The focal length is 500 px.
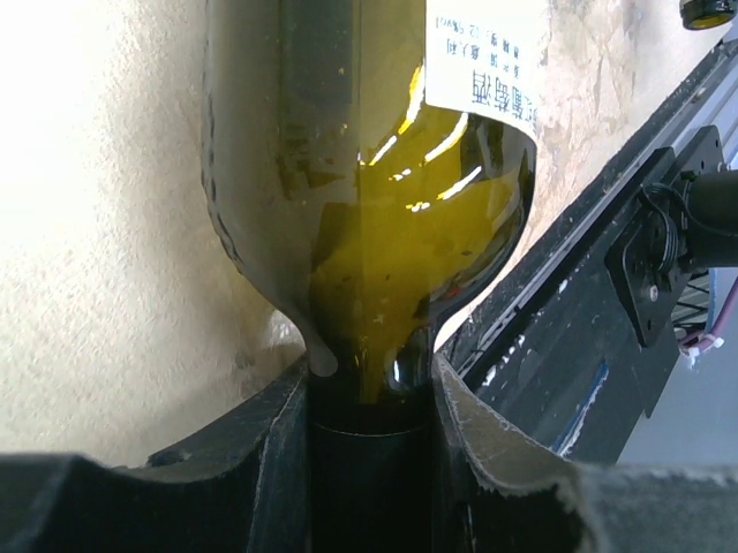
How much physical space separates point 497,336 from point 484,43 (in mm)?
150

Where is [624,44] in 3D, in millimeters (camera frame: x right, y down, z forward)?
(156, -142, 292)

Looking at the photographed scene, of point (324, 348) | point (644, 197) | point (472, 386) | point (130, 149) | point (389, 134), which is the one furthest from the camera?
point (644, 197)

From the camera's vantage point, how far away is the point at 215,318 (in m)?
0.14

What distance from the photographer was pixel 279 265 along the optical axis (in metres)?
0.09

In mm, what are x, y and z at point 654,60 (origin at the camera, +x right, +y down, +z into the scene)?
(192, -146, 321)

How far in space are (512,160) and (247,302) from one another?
0.08m

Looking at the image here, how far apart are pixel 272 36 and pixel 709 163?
1.284ft

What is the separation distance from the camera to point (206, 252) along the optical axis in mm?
135

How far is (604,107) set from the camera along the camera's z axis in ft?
0.91

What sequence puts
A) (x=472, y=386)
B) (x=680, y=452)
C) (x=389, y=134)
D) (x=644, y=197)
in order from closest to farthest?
(x=389, y=134)
(x=472, y=386)
(x=644, y=197)
(x=680, y=452)

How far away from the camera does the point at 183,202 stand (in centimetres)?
13.2

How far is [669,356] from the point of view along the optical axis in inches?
12.53

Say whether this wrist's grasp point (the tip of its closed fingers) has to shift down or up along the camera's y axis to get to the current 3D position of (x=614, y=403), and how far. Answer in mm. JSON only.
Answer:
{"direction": "down", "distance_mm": 47}

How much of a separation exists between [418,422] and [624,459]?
0.809 feet

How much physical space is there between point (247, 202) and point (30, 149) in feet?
0.19

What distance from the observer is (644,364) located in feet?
0.97

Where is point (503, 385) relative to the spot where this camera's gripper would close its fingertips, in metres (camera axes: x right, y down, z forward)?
(0.056, 0.022, 0.064)

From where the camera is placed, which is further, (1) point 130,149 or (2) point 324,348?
(1) point 130,149

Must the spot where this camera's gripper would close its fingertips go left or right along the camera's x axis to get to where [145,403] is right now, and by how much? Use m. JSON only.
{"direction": "left", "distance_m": 0.058}

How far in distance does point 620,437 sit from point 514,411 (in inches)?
4.05

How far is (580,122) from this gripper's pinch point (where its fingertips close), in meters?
0.19

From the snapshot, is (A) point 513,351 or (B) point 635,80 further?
(B) point 635,80

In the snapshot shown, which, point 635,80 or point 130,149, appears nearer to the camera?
point 130,149

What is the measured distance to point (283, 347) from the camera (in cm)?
15.0

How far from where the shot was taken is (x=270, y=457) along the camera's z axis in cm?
7.4

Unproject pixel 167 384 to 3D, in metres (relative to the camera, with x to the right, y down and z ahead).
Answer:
(-0.051, 0.027, 0.130)
